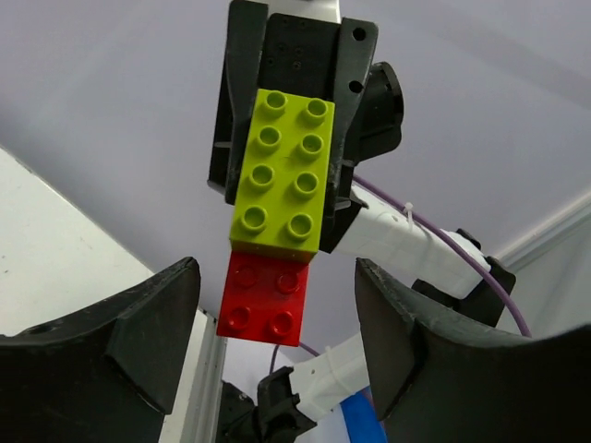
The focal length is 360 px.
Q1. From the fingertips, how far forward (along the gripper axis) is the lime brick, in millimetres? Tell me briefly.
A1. About 13 millimeters along the axis.

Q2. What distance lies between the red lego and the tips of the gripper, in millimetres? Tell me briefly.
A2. 21 millimeters.

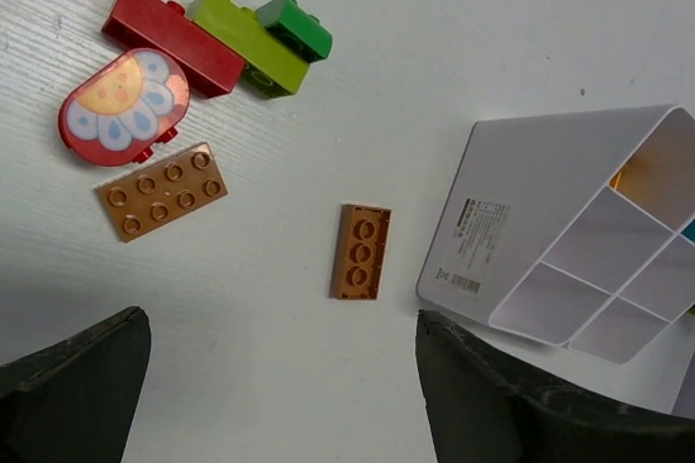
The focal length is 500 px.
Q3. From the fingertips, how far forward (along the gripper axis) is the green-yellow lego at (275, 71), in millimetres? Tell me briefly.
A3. About 159 millimeters along the axis.

